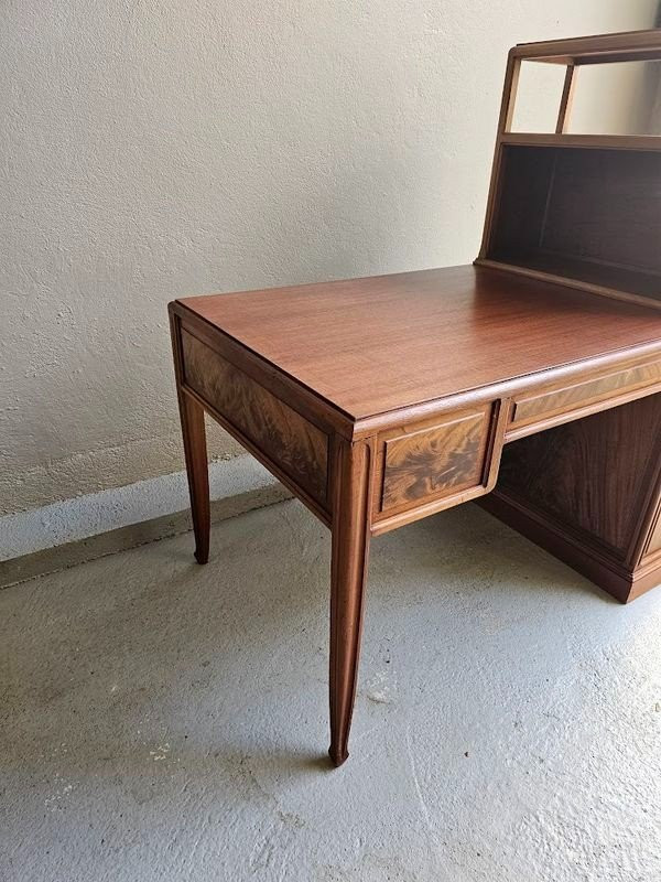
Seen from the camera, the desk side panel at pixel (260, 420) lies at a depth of 2.0 m.
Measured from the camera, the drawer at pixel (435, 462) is 1.8 m away.
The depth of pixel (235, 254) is 2.7 m.
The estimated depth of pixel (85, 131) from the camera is 2.3 m.
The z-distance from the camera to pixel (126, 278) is 2.5 m.
